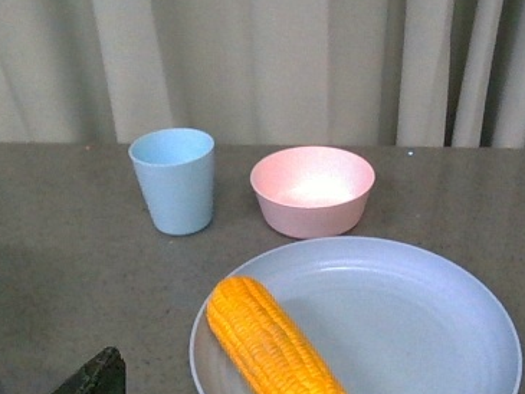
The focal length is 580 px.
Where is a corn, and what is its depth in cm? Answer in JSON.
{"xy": [285, 370], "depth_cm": 34.2}
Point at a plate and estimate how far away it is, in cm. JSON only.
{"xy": [419, 341], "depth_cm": 42.5}
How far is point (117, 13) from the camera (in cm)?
61.9
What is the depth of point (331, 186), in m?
0.60
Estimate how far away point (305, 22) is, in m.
0.62
